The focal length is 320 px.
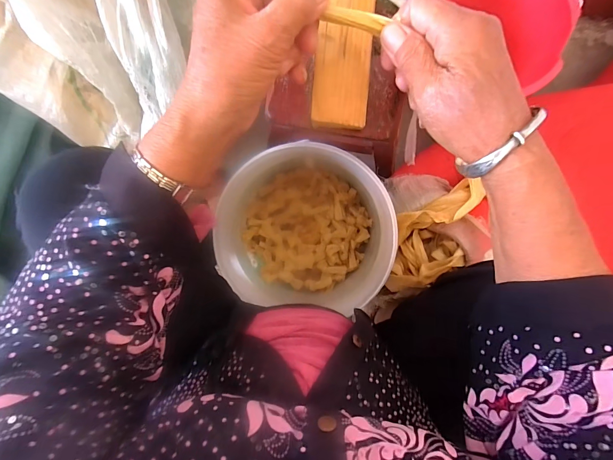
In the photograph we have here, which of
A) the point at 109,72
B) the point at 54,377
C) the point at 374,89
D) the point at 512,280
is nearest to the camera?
the point at 54,377

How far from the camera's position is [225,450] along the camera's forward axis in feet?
0.628

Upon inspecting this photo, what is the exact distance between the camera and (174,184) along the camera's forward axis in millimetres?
209

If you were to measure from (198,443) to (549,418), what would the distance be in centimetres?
22.9

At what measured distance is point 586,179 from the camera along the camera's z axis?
20.87 inches

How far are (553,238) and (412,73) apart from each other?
13.3 cm

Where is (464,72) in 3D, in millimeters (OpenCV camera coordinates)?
(89, -88, 179)

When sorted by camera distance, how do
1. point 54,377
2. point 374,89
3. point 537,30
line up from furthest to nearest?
point 537,30, point 374,89, point 54,377

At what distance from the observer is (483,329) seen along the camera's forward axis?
24.2 centimetres

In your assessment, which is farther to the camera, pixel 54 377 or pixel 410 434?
pixel 410 434

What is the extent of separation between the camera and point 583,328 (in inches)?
7.56

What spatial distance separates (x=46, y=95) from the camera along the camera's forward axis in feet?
1.414

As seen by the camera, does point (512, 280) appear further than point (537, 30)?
No

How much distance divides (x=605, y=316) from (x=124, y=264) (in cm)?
30.1

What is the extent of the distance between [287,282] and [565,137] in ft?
1.763

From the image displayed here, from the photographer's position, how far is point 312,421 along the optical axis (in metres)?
0.211

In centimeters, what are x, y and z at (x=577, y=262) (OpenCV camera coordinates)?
(16.6, 2.0, 19.5)

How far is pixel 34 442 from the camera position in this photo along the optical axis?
0.536 ft

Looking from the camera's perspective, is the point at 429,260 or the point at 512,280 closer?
the point at 512,280

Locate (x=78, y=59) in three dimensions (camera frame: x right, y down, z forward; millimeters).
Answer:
(-271, -202, 379)

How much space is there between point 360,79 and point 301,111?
5.5cm

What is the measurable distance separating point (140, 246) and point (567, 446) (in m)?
0.299

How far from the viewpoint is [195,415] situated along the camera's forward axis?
0.721 ft
